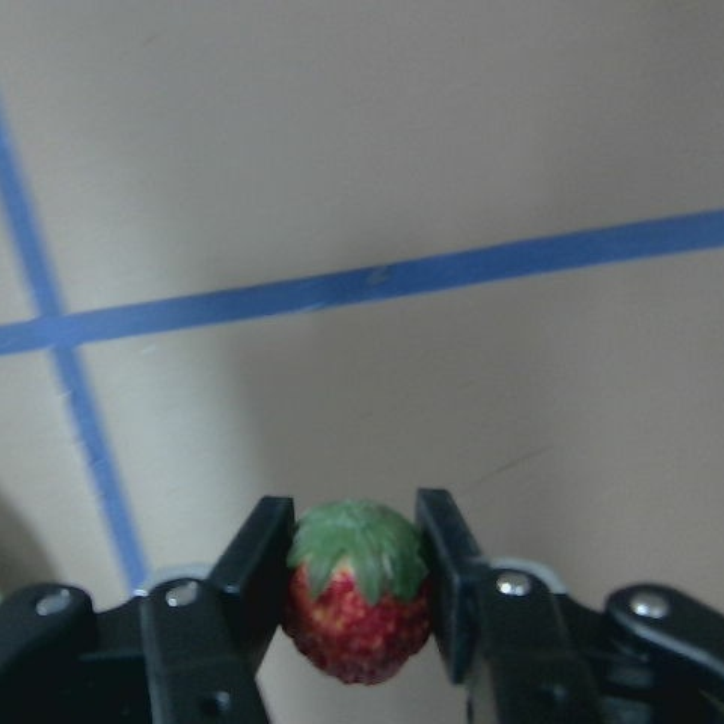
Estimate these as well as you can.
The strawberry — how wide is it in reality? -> 0.026 meters
